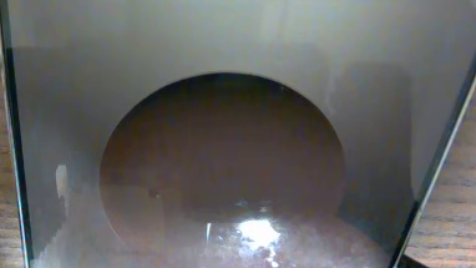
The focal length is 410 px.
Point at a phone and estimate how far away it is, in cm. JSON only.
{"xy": [246, 45], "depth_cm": 7.0}
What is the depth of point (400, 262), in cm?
8.7
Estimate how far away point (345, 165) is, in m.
0.080
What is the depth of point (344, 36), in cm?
7.0
